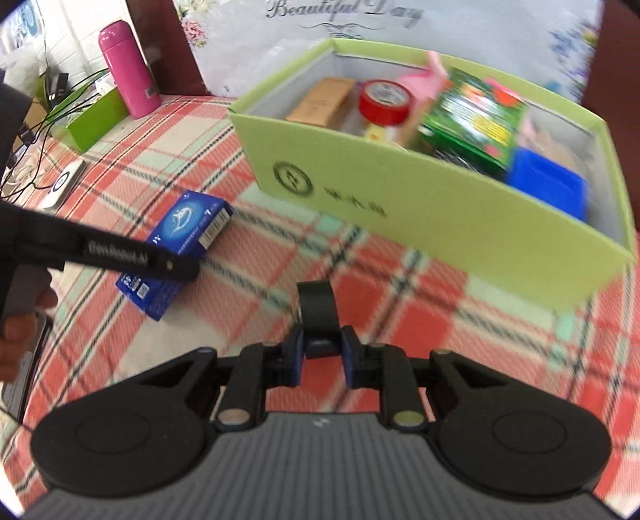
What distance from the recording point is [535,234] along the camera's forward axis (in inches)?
5.03

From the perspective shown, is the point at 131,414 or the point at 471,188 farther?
the point at 471,188

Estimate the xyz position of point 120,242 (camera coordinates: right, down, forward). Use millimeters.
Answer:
(-94, -9, 116)

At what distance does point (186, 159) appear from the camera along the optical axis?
0.996ft

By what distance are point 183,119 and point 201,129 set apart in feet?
0.21

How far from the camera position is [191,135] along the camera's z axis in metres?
0.33

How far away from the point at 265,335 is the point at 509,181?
7.15 inches

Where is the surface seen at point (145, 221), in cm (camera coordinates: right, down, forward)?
(-18.0, -4.0, 26.4)

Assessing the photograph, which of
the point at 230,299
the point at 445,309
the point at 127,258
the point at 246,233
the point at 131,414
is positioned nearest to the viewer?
the point at 131,414

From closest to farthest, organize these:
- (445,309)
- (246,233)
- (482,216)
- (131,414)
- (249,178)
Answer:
(131,414) < (482,216) < (445,309) < (246,233) < (249,178)

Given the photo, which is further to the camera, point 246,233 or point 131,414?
point 246,233

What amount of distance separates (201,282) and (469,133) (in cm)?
21.7

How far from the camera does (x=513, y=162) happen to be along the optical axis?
0.470 ft

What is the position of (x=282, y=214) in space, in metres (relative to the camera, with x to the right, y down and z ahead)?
(-0.032, -0.038, 0.242)

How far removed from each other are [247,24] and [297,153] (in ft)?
0.78

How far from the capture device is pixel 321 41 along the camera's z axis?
25.4 cm

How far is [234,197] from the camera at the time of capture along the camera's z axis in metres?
0.26

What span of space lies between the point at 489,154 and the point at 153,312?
0.25 m

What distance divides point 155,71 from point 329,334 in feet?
1.89

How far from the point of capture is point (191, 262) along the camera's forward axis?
0.19 m

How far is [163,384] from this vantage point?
7.0 centimetres

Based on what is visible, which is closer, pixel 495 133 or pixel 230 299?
pixel 495 133

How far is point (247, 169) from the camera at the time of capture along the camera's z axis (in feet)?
0.90
